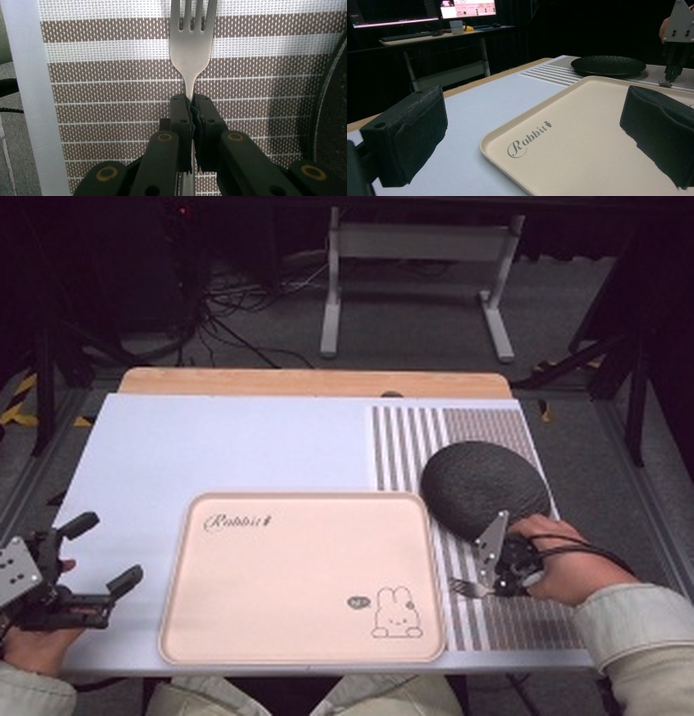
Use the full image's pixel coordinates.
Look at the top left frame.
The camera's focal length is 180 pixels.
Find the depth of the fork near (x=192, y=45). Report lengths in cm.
9.9

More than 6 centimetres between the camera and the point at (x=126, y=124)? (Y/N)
Y

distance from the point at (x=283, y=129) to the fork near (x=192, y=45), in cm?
7.9

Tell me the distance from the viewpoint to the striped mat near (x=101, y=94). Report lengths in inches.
4.2

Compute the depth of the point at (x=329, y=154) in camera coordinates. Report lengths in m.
0.096

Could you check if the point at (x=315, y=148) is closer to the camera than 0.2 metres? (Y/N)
Y

